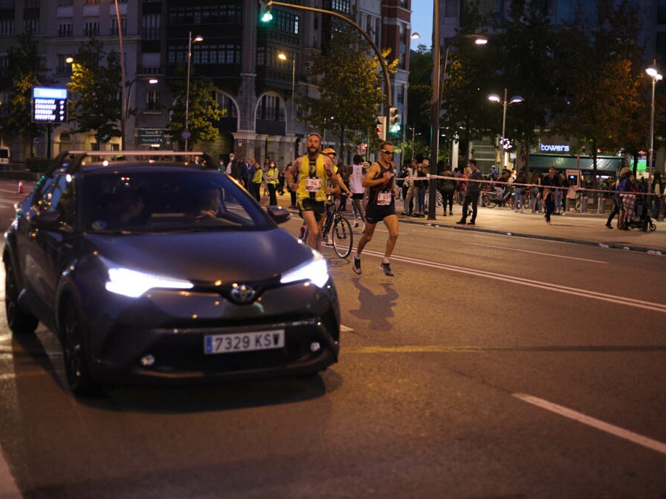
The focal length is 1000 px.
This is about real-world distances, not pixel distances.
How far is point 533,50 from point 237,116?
2646 centimetres

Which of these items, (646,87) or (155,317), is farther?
(646,87)

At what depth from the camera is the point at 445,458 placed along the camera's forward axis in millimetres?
5197

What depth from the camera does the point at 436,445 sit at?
5428 millimetres

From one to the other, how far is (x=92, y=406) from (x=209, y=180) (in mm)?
2232

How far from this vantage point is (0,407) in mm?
6210

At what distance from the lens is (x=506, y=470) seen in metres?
5.00

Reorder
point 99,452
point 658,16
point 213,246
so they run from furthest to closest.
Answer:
1. point 658,16
2. point 213,246
3. point 99,452

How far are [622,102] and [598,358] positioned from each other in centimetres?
4259

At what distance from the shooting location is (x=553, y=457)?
206 inches

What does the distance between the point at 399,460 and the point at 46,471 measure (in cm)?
178

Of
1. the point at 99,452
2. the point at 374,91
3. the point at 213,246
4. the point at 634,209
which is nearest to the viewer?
the point at 99,452

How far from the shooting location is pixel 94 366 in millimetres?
6091

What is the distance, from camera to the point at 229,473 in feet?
16.2

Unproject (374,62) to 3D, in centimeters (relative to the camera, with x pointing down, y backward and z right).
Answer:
(-949, -5062, 209)

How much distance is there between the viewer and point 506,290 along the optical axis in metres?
12.3

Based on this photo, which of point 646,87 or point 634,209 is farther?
point 646,87

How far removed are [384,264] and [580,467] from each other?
8665 mm

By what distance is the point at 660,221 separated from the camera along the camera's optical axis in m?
33.4

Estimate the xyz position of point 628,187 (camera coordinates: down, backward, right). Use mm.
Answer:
(-1751, -28097, 8313)

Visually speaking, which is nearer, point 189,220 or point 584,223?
point 189,220

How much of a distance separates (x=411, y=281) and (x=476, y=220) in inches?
733

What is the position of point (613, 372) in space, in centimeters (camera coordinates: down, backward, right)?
(92, -747, 210)
